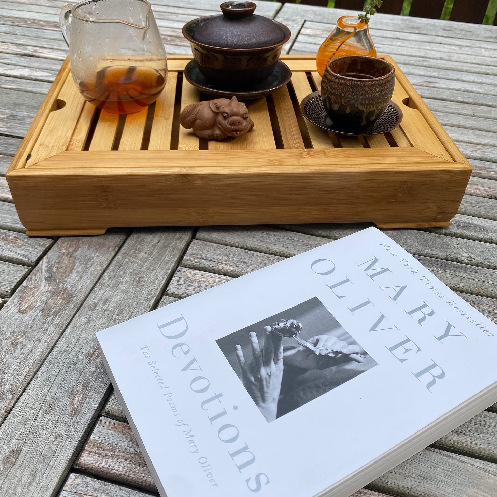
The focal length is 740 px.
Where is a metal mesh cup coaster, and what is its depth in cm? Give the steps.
Position in the image: (327, 124)
Edge pixels: (301, 109), (399, 123)
Size in pixels = √((399 - 301)² + (123 - 109)²) = 99 px
Real size ≈ 9.5 cm
Distance from the camera = focal length · real size / size in pixels = 740 · 9.5 / 99 = 71.0 cm
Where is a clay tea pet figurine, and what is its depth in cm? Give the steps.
Position in the image: (216, 118)
Edge pixels: (179, 118), (251, 119)
Size in pixels = √((251 - 179)² + (119 - 118)²) = 72 px
Real size ≈ 6.5 cm
Distance from the camera = focal length · real size / size in pixels = 740 · 6.5 / 72 = 66.8 cm
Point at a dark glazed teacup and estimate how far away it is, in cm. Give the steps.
Position in the image: (357, 91)
Edge pixels: (334, 125), (378, 59)
Size in pixels = √((378 - 334)² + (125 - 59)²) = 79 px
Real size ≈ 7.1 cm
Distance from the camera = focal length · real size / size in pixels = 740 · 7.1 / 79 = 66.5 cm
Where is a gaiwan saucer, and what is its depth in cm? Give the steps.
Position in the image: (243, 95)
Edge pixels: (188, 82), (287, 82)
Size in pixels = 287 - 188 = 99 px
Real size ≈ 10.0 cm
Distance from the camera = focal length · real size / size in pixels = 740 · 10.0 / 99 = 74.7 cm
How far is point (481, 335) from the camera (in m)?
0.539
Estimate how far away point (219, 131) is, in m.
0.669
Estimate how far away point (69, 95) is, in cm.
73.8
